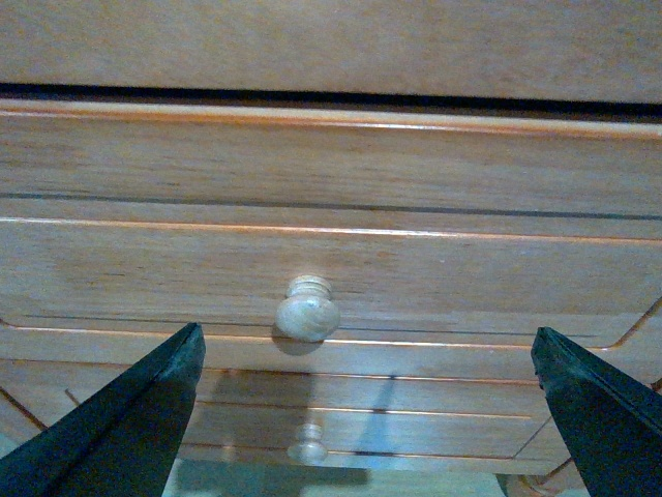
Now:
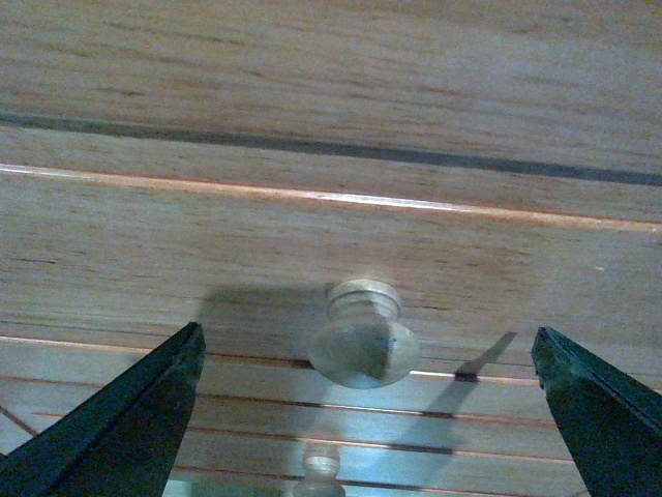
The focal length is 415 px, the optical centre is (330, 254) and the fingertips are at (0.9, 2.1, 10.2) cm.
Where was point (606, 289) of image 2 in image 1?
[452, 273]
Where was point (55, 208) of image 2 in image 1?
[128, 242]
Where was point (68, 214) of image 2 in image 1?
[135, 245]
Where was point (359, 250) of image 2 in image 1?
[300, 257]
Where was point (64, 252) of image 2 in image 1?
[130, 268]
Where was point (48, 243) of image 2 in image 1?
[121, 263]
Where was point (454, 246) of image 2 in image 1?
[353, 252]
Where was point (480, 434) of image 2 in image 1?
[419, 393]
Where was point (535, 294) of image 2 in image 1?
[411, 279]
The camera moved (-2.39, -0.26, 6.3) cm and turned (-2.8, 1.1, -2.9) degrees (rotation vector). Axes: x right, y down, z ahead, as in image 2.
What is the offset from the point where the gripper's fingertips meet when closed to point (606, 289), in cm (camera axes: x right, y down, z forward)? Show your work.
Match in image 1: (452, 273)
Lens distortion: small
Corrected for the turn = (452, 273) rotated by (2.8, -1.1, 2.9) degrees = (443, 259)
Disparity in x = 443 - 606 = -163 px
Pixels from centre = 443 - 330 = 113 px
Depth = (focal length * move right - pixels from centre * move ahead) / disparity = (415 * (-2.39) - 113 * 6.3) / (-163) = (-991.85 - 711.9) / (-163) = -1703.75 / (-163) = 10.5 cm
Right of the camera = (x - centre x) * depth / focal length = (606 - 330) * 10.5 / 415 = 7.0 cm
Down from the camera = (y - centre y) * depth / focal length = (289 - 254) * 10.5 / 415 = 0.9 cm
Offset = (right, down, depth) - fingertips = (7.0, 0.9, 10.5) - (0.9, 2.1, 10.2) = (6.1, -1.2, 0.3) cm
Between the fingers? no
